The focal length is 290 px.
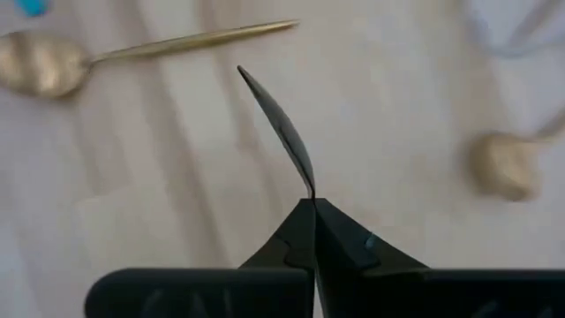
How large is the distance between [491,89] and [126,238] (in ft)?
0.94

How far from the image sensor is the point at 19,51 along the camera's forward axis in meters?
0.19

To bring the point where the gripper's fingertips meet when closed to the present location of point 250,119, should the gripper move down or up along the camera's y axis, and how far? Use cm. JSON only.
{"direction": "up", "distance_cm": 4.8}

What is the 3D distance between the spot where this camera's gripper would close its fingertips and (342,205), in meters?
0.10

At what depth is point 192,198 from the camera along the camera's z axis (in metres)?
0.21

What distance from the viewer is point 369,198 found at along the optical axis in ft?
0.67

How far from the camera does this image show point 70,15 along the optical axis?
0.697 ft

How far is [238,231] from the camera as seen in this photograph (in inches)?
8.04

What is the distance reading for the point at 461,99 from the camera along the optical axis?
207mm

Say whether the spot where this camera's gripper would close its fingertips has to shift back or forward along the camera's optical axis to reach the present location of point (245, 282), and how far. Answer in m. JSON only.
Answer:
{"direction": "back", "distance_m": 0.075}

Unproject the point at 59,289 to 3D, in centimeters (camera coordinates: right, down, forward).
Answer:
(-16.2, 9.3, 20.4)

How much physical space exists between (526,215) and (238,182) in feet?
0.69

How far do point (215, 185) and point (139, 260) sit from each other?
0.253 ft

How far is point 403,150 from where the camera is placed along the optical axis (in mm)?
206

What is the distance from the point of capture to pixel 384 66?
0.21m

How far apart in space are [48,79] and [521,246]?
0.35 meters

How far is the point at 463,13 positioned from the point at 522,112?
0.09 meters

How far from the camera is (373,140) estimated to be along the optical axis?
0.21 m

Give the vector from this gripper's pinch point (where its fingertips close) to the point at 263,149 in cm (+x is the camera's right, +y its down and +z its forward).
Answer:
(-2.5, -2.6, 9.8)

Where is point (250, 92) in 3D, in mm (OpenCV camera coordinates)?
(-25, -50, 208)

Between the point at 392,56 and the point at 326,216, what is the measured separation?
0.17 m

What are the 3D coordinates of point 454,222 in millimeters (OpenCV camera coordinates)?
(123, 45, 203)
